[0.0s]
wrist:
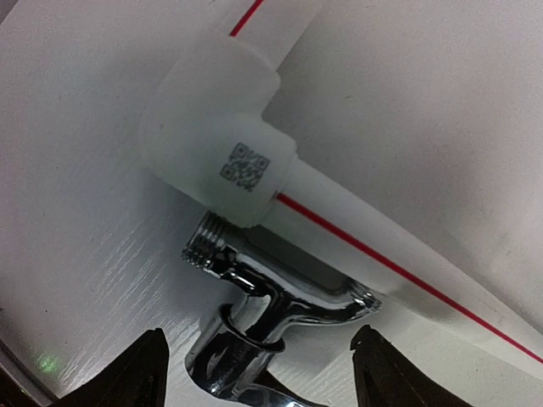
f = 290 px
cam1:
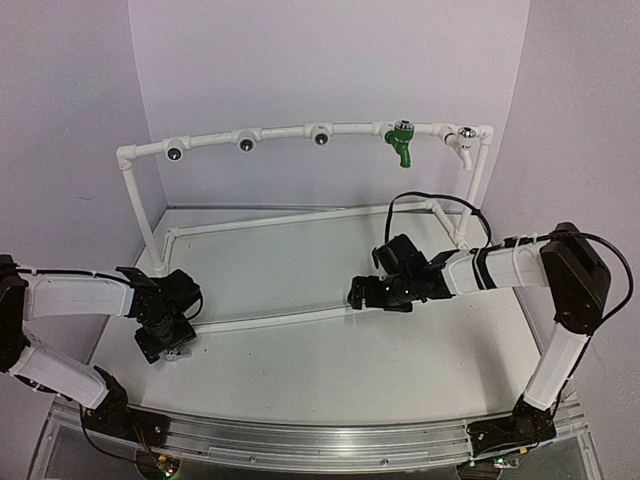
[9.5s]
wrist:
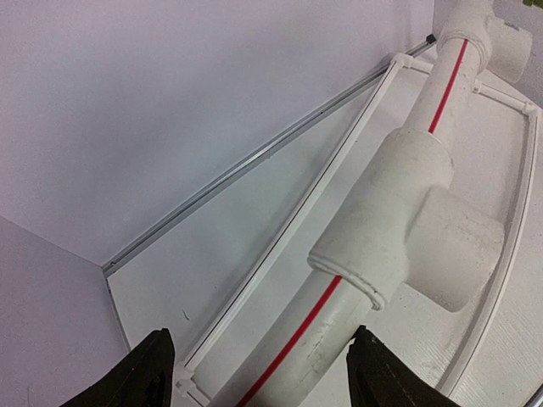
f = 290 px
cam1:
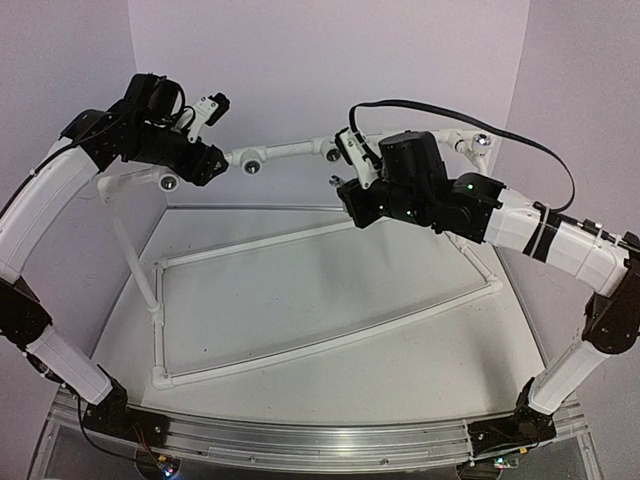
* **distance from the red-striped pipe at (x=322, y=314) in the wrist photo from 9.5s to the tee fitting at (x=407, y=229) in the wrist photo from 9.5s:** 3.8 cm
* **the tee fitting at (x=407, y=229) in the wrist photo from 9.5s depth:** 8.5 cm
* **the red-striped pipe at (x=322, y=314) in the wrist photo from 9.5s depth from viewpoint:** 8.3 cm
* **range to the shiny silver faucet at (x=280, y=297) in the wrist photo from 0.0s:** 10.0 cm
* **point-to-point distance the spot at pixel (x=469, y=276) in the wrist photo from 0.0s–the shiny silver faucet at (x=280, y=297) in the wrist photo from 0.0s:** 10.2 cm
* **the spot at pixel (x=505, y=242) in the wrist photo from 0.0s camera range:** 11.8 cm
